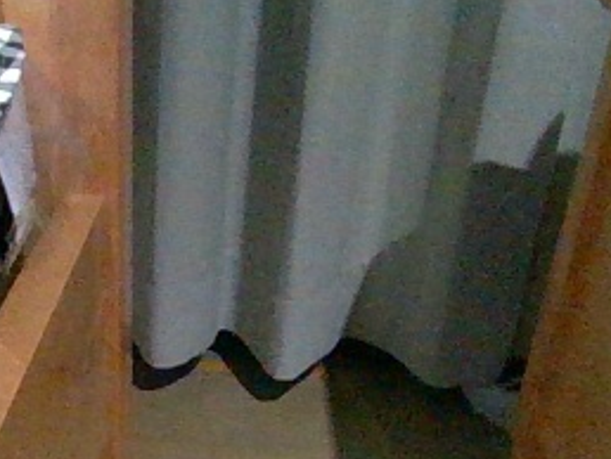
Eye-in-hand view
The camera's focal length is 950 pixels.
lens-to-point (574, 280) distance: 32.1 inches
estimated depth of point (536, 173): 38.6 inches
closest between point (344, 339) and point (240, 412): point (240, 412)
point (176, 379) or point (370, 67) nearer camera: point (370, 67)
